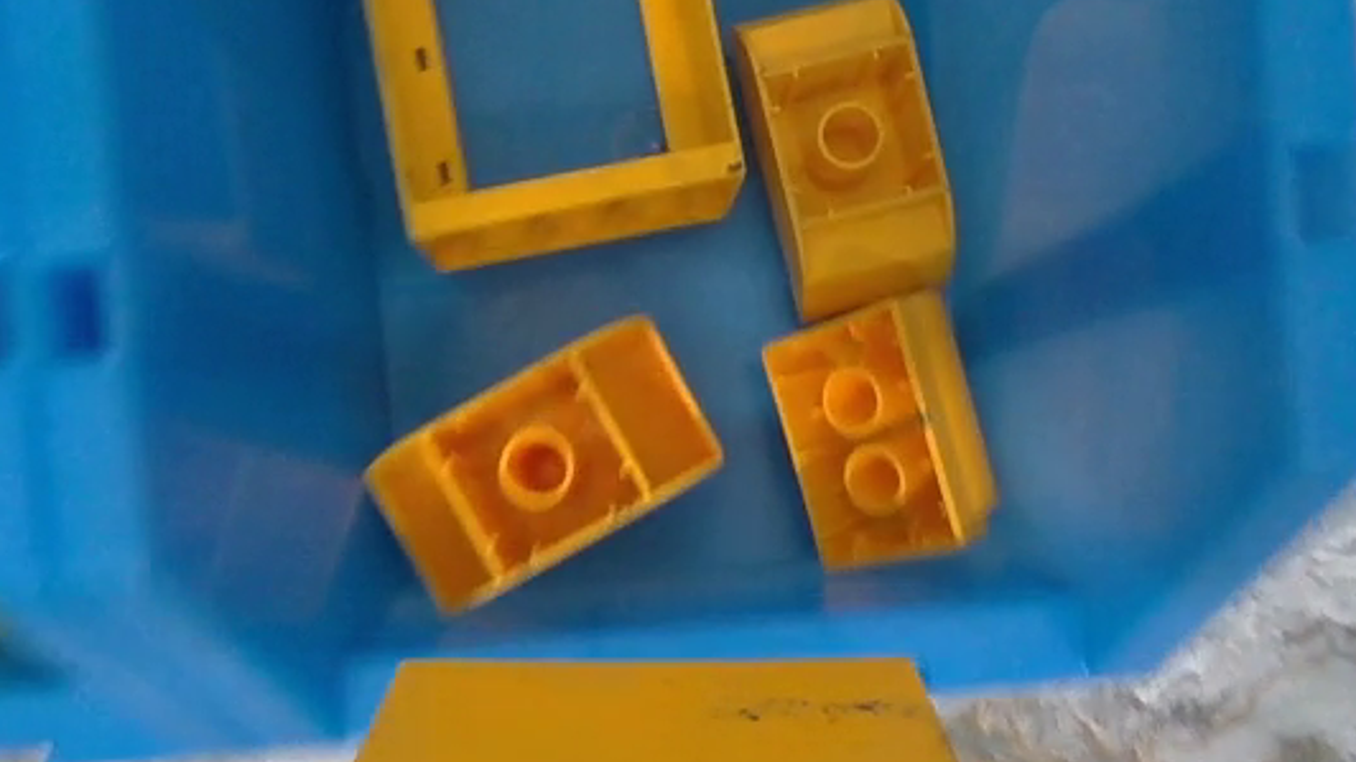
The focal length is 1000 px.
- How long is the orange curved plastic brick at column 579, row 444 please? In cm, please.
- About 6.1 cm.
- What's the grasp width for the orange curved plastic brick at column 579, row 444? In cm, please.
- About 3.3 cm.
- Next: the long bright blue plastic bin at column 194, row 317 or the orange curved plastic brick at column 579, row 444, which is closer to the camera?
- The long bright blue plastic bin.
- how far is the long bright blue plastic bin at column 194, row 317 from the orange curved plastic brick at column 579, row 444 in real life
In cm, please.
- About 7.2 cm.
